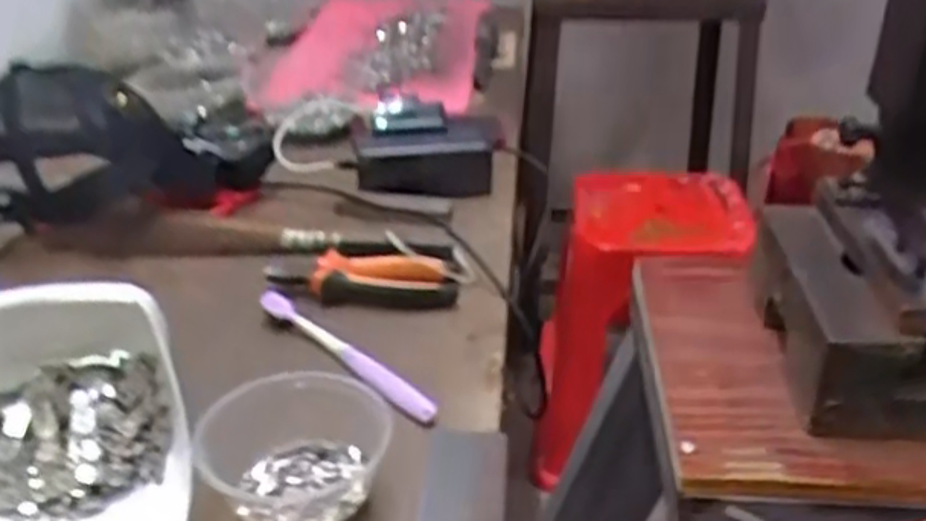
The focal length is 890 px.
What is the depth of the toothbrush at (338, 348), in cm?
62.8
